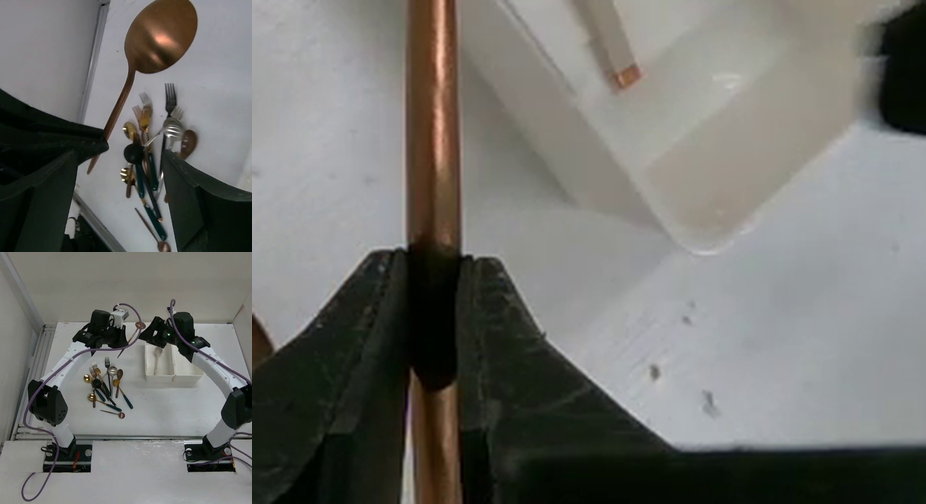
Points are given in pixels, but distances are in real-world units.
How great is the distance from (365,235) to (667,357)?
0.429ft

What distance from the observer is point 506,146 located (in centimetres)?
38.9

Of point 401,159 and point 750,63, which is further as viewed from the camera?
point 750,63

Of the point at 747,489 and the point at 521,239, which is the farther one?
the point at 521,239

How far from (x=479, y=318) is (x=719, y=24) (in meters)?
0.33

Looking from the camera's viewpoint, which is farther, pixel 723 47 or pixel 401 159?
pixel 723 47

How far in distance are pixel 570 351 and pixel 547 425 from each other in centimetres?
31.6

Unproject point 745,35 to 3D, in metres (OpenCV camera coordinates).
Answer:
(0.063, -0.089, 0.422)

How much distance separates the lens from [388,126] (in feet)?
1.22

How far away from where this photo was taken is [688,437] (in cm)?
42.0

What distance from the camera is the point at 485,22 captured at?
0.34 m

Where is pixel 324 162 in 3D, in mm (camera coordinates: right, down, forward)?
(-97, -33, 362)

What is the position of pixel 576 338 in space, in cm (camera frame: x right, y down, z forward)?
(-0.6, 3.3, 40.1)

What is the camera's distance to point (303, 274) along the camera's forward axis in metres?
0.36

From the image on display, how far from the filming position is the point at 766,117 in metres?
0.40

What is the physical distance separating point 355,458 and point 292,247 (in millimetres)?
296

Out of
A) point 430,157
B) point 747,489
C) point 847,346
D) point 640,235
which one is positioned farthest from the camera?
point 847,346

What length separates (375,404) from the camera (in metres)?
0.09

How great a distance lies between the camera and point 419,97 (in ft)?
0.45

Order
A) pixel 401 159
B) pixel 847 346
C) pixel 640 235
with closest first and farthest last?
pixel 401 159 < pixel 640 235 < pixel 847 346

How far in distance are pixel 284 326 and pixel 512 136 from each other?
11.2 centimetres

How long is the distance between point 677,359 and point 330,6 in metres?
0.19

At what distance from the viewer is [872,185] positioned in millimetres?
453
